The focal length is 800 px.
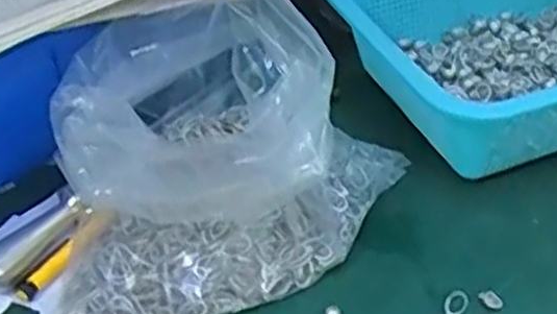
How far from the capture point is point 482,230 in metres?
0.430

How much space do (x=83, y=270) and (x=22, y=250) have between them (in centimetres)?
4.0

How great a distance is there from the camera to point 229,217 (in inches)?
15.50

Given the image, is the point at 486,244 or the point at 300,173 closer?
the point at 300,173

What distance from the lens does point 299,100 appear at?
0.370 m

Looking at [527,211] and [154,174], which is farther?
[527,211]

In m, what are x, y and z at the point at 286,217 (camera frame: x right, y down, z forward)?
(0.004, 0.030, 0.406)

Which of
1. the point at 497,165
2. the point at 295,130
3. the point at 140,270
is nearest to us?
the point at 295,130

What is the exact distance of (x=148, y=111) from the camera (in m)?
0.470

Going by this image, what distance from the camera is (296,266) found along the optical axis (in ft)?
1.317

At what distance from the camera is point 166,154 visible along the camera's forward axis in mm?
368

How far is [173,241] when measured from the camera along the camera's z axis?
15.96 inches

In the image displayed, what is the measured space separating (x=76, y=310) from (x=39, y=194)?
0.327 ft

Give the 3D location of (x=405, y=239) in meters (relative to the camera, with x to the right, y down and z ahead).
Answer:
(0.068, 0.044, 0.425)

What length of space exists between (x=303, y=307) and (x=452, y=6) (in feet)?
0.865

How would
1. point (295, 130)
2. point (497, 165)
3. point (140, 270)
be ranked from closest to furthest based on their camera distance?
point (295, 130)
point (140, 270)
point (497, 165)

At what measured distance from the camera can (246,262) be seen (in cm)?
40.0

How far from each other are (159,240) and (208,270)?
3.0 cm

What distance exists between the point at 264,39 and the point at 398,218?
121 millimetres

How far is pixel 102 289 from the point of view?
1.292 feet

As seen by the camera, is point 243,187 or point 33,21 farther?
point 33,21

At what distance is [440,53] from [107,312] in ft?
0.903

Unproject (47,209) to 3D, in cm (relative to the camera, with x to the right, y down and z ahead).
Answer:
(-12.5, 2.8, 45.4)
